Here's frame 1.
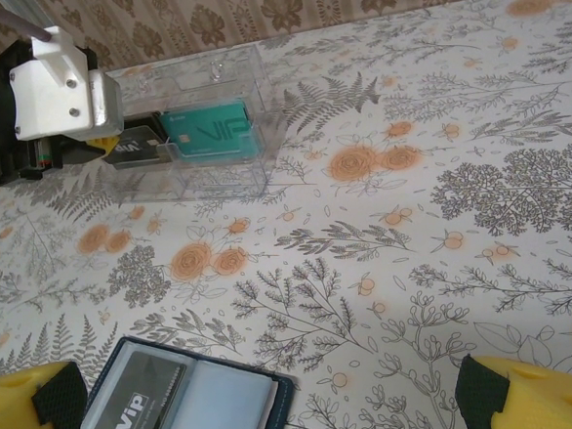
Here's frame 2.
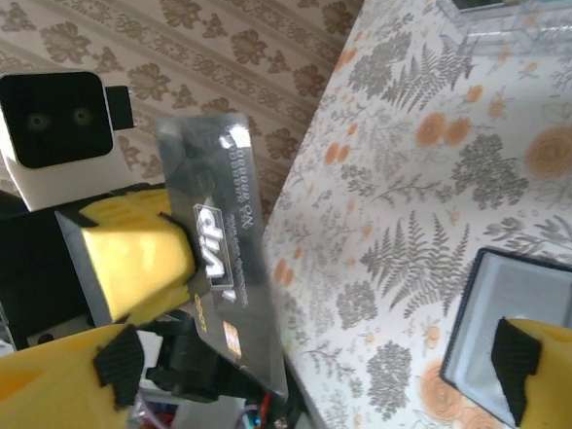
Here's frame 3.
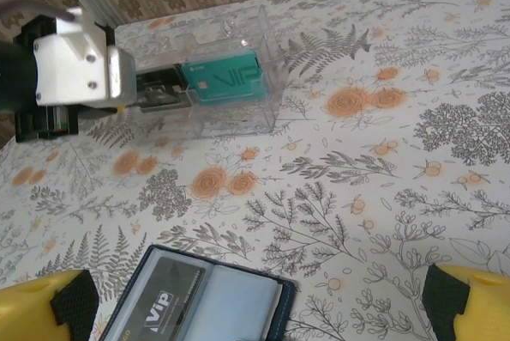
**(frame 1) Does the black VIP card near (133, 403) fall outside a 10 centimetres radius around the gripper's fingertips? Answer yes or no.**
Yes.

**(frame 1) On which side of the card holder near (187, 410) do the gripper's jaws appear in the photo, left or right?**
Right.

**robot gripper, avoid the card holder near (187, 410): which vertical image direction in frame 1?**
Up.

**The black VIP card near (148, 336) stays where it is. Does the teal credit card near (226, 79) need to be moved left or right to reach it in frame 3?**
Left.

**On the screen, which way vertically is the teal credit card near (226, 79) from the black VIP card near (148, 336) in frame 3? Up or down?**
Up.

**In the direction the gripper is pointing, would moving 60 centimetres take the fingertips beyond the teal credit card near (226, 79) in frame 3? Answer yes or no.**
Yes.

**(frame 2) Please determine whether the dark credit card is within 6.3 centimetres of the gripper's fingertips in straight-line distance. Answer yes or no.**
Yes.

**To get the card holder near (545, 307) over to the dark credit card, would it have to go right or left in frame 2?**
Left.

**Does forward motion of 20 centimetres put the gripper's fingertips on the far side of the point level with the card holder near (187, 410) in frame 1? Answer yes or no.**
Yes.

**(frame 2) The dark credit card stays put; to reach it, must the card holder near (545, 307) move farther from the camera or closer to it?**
Closer.

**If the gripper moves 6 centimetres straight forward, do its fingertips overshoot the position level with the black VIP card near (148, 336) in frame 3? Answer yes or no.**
No.

